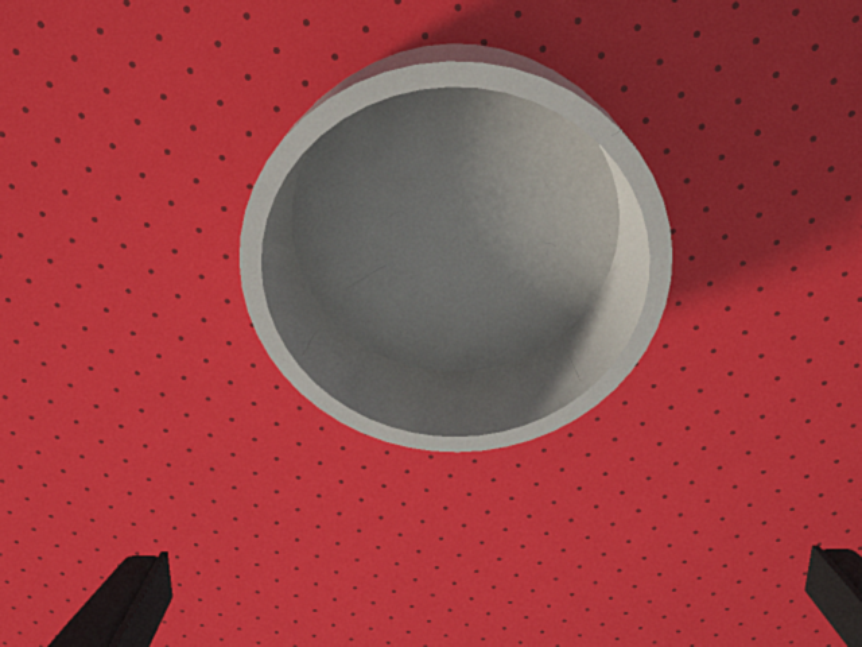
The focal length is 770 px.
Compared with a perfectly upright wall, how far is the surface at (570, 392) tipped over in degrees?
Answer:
2 deg
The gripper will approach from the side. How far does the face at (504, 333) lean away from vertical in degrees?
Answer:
90 deg
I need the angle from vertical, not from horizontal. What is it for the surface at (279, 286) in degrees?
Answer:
3 deg
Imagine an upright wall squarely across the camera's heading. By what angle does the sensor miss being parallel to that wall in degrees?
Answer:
60 deg
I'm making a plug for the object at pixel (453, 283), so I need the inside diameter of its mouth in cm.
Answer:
8 cm
